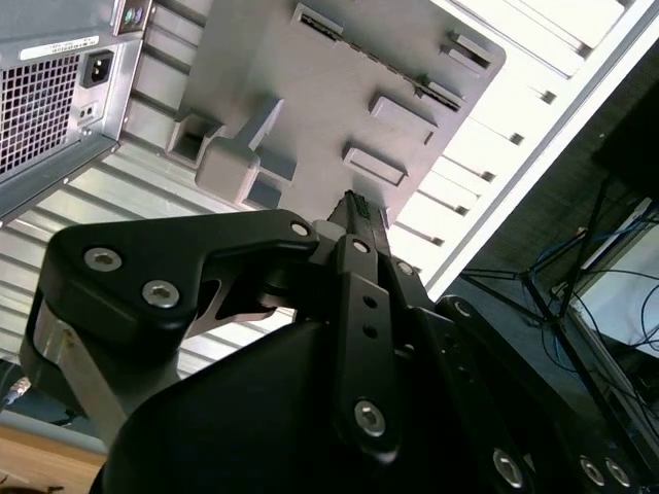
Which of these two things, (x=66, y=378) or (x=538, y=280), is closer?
(x=66, y=378)

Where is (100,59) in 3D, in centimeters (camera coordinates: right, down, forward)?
(-16.4, -13.3, 29.1)

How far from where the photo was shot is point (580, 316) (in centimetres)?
128.1

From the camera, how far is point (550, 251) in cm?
137.5

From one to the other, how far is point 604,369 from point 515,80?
115.5cm

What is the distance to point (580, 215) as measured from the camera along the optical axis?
1299 millimetres

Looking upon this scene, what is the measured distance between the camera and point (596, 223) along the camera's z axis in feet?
4.078

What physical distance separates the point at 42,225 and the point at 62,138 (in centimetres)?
17.2

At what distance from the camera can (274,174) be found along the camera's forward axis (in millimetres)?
331

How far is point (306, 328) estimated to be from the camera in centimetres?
8.9

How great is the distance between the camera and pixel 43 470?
0.805 metres

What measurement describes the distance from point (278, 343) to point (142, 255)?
33mm

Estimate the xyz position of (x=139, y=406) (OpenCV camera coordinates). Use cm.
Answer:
(-2.9, 2.5, 6.2)

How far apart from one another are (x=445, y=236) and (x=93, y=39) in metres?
0.329

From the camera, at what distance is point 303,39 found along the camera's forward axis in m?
0.313

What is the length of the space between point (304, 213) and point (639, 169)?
116.1 cm

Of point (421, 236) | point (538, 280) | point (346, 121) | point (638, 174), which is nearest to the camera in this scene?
point (346, 121)

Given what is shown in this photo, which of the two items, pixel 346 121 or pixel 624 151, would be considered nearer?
pixel 346 121

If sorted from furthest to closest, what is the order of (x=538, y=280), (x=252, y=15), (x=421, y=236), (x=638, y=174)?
(x=538, y=280) > (x=638, y=174) > (x=421, y=236) > (x=252, y=15)

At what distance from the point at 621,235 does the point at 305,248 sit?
123.9cm

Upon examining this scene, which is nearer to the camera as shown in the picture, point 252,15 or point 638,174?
point 252,15

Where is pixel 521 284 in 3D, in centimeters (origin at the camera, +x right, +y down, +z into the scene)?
(65.8, 13.9, 138.2)

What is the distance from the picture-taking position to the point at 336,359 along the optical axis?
76mm
